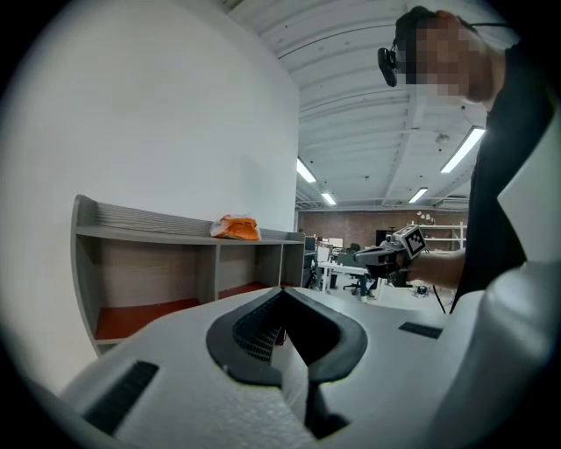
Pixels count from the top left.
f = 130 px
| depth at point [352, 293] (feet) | 9.0 |
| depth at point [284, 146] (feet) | 2.8 |
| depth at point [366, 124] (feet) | 4.7 |
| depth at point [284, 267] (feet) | 2.8 |
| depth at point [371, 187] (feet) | 11.2 |
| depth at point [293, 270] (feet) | 2.6 |
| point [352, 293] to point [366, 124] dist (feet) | 11.3 |
